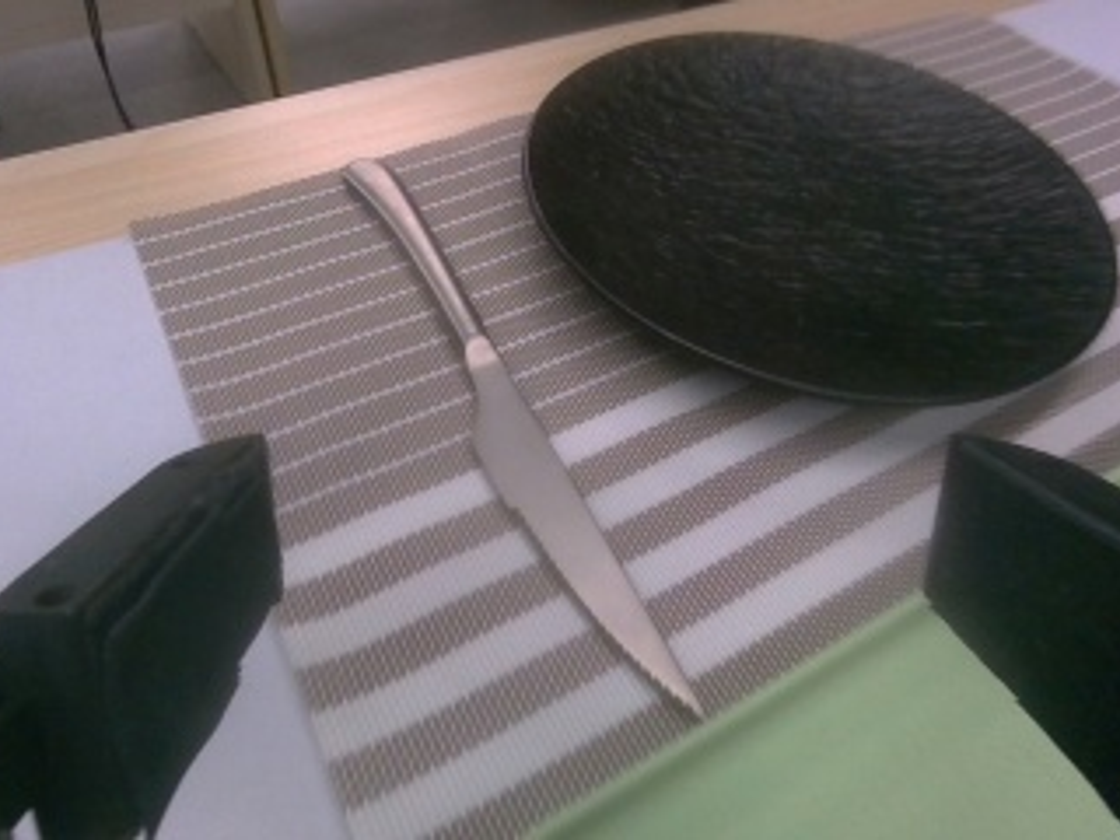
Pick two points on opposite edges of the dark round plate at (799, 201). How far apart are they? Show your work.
Real size ≈ 20.2 cm
Opposite edges: (532, 120), (1106, 312)
Size in the image = √((1106 − 532)² + (312 − 120)²) = 605 px
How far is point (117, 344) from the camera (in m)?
0.238
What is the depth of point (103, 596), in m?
0.061
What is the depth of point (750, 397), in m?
0.238
